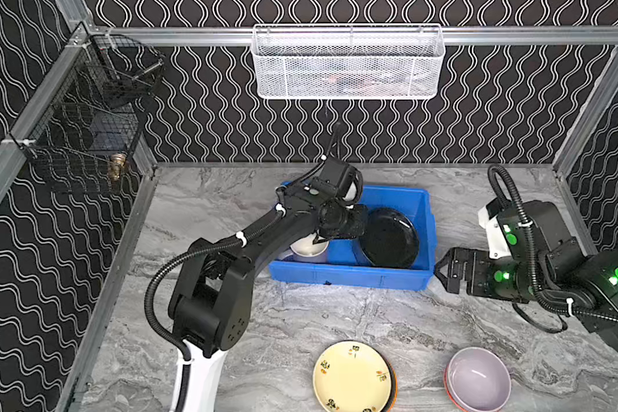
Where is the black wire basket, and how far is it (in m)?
(85, 138), 0.952 m
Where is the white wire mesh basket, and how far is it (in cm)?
(400, 68), 96.3 cm
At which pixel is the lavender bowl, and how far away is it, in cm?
(477, 380), 83.1 cm
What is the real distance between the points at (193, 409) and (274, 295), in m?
0.385
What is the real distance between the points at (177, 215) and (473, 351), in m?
0.782
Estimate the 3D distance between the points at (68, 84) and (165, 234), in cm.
39.8
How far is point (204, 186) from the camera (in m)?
1.181
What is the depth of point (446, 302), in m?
0.964
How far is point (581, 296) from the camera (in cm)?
45.1
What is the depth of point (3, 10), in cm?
72.1
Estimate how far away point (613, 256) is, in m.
0.467
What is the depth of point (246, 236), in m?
0.576
